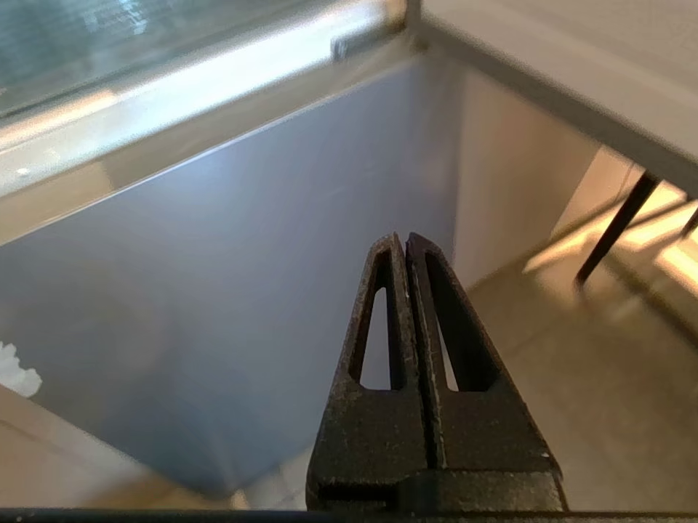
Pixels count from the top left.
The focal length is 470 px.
Query: Is point (257, 335) or point (119, 355) the nearer one?
Result: point (119, 355)
Query: What's the depth to point (397, 48) in m? Round it. Digits only.
Result: 0.51
Query: Point (577, 346) — depth in m? Round it. Digits only.
Result: 1.06
Query: Tell me which of point (262, 434) and point (623, 62) sits nearer to the lens.
Result: point (623, 62)
Query: So is point (397, 32) further from the camera than 0.31 m, would you say?
Result: Yes.
Query: I need the actual distance from point (257, 335) to point (577, 346), not the on-screen one. In m, please. Round it. Digits only.
Result: 0.77
